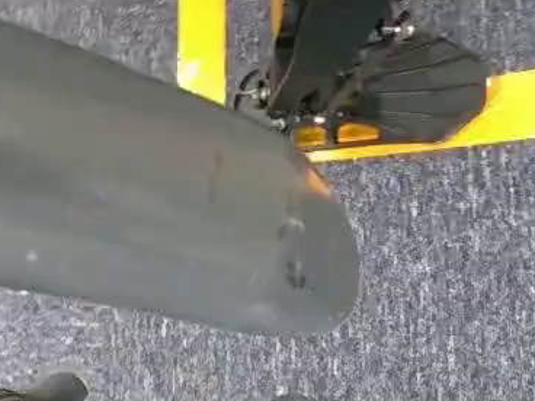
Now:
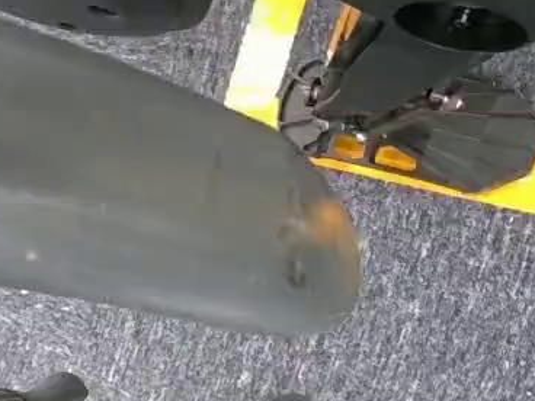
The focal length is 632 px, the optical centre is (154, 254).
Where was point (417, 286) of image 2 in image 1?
[420, 245]
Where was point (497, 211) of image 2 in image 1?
[469, 150]
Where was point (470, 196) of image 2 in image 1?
[438, 146]
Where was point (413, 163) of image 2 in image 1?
[375, 132]
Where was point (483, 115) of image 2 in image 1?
[423, 68]
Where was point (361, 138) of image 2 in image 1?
[320, 121]
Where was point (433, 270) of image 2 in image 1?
[429, 225]
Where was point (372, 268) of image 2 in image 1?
[370, 243]
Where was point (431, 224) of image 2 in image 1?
[411, 183]
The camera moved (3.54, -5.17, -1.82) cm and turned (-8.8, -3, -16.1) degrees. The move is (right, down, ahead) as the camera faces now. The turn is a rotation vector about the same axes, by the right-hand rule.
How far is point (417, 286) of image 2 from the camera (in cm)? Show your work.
Same point in image 1: (420, 245)
Lens distortion: small
Corrected for the turn = (420, 245) rotated by (8.8, 3, 16.1) degrees = (466, 228)
Parallax in y = 228 − 286 = -58 px
Pixels from centre = 228 − 254 = -26 px
Depth = (focal length × move down − pixels from centre × move ahead) / parallax = (632 × (-5.17) − (-26) × (-1.82)) / (-58) = (-3267.44 − 47.32) / (-58) = -3314.76 / (-58) = 57.2 cm
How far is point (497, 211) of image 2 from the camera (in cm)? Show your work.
Same point in image 1: (469, 150)
Lens distortion: small
Corrected for the turn = (469, 150) rotated by (8.8, 3, 16.1) degrees = (552, 147)
Parallax in y = 147 − 211 = -64 px
Pixels from centre = 147 − 254 = -107 px
Depth = (focal length × move down − pixels from centre × move ahead) / parallax = (632 × (-5.17) − (-107) × (-1.82)) / (-64) = (-3267.44 − 194.74) / (-64) = -3462.18 / (-64) = 54.1 cm
